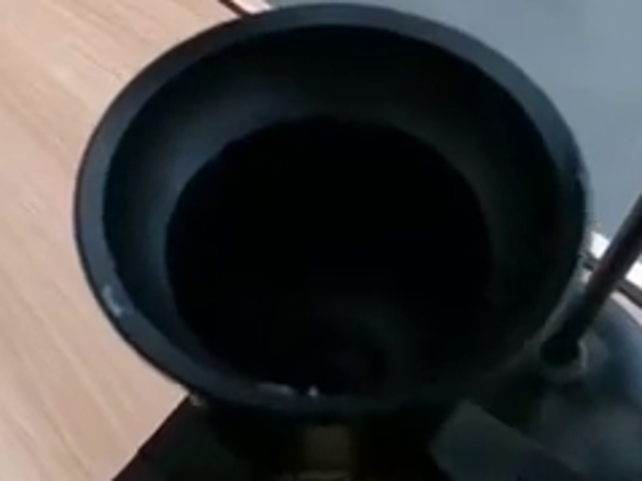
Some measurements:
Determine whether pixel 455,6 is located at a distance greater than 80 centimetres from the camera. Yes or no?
yes
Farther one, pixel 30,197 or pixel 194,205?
pixel 30,197
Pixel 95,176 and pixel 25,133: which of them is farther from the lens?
pixel 25,133
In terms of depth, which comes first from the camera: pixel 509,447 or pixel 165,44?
pixel 509,447
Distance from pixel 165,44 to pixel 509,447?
23.7 centimetres
